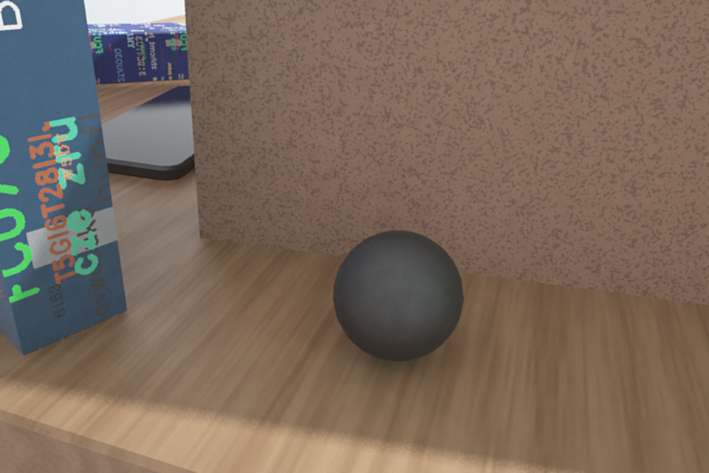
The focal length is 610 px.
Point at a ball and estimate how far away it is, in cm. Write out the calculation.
Position in the image: (398, 295)
Edges: (351, 249), (444, 341)
Size in pixels = sqrt((444 - 351)^2 + (341 - 249)^2) = 131 px
Physical size ≈ 4.1 cm
Depth = focal length * physical size / size in pixels = 610 * 4.1 / 131 = 19.1 cm
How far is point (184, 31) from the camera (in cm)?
49.4
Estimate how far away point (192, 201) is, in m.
0.303
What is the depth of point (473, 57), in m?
0.218
